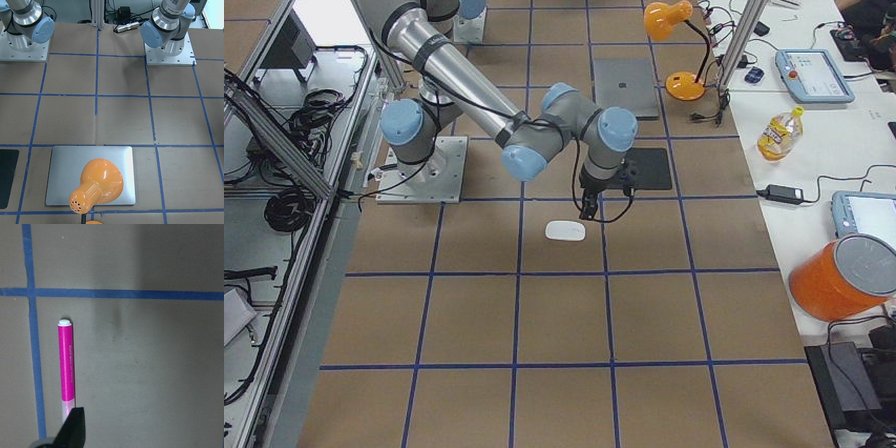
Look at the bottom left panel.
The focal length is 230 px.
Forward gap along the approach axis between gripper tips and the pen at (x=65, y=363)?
About 12.2 cm.

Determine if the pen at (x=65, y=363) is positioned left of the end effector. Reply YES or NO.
YES.

